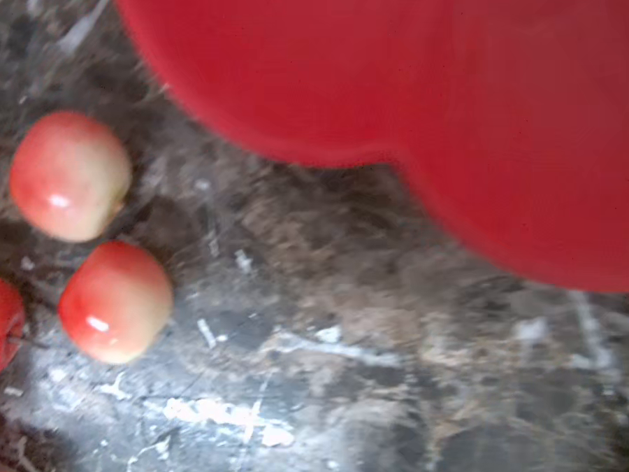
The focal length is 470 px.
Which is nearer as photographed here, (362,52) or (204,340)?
(362,52)

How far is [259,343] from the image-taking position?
0.163 metres

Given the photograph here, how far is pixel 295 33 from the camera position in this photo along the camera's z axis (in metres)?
0.124

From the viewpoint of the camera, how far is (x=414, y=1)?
14.9cm

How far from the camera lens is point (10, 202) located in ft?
0.486

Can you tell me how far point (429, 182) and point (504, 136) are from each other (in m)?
0.030

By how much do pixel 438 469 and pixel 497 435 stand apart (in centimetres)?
2.2

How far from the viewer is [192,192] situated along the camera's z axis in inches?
6.09

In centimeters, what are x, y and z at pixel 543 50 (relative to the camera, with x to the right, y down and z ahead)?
(5.8, -4.6, 15.1)

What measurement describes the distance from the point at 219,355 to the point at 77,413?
0.061 metres

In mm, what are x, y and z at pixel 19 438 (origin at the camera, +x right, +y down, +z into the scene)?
(-115, 75, 159)

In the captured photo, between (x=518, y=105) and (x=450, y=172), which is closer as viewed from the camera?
(x=450, y=172)

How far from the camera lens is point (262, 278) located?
0.161 meters

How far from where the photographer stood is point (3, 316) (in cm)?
13.0

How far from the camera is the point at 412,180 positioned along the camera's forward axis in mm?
110

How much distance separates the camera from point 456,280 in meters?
0.167

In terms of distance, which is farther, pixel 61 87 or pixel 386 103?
pixel 61 87

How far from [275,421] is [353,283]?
5.4 centimetres

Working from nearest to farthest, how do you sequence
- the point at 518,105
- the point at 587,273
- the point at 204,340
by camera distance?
1. the point at 587,273
2. the point at 518,105
3. the point at 204,340

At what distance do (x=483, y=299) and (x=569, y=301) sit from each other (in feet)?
0.082

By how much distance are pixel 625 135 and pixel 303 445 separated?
0.122m

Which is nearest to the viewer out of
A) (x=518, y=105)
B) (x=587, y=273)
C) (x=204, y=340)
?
(x=587, y=273)

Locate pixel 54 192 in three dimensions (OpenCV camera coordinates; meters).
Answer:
(-0.071, -0.012, 0.118)
